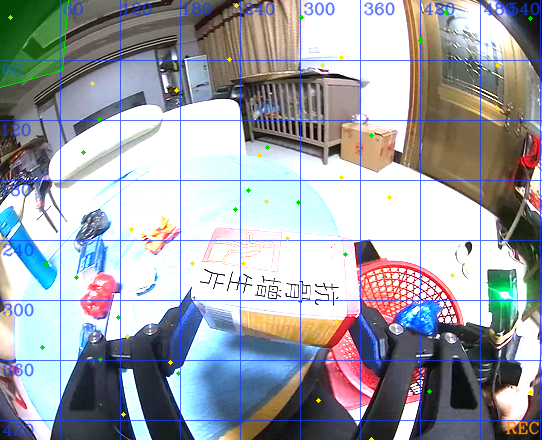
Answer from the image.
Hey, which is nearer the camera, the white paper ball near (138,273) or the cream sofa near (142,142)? the white paper ball
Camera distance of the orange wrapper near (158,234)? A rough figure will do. 33 cm
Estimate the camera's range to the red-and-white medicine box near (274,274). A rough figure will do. 9 cm
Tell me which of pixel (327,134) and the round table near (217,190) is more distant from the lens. pixel (327,134)
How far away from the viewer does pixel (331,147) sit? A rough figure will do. 215 cm
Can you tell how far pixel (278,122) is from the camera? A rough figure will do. 216 cm
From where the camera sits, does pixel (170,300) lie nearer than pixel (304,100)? yes
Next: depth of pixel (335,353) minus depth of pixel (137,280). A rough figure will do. -4 cm
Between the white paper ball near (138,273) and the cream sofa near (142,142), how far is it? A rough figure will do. 66 cm
